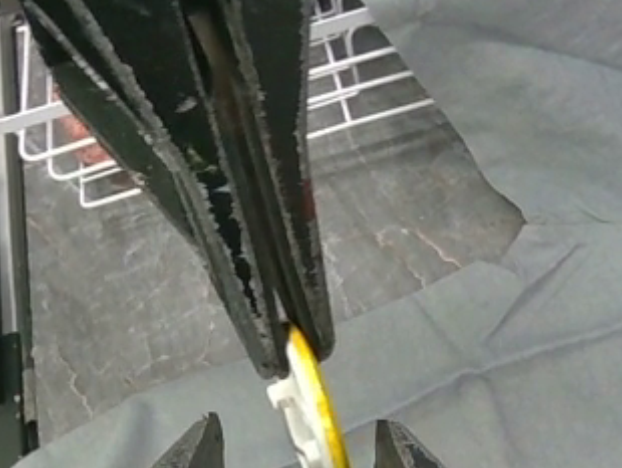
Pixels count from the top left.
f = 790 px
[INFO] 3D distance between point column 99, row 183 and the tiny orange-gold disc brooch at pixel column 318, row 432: 47.2 centimeters
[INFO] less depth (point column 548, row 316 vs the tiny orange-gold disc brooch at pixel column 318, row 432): The tiny orange-gold disc brooch at pixel column 318, row 432
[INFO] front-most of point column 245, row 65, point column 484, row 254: Point column 245, row 65
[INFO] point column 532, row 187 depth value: 49.9 centimeters
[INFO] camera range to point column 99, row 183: 57.3 centimeters
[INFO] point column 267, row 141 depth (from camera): 12.6 centimeters
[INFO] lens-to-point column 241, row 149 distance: 12.8 centimeters
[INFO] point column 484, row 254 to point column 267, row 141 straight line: 37.9 centimeters
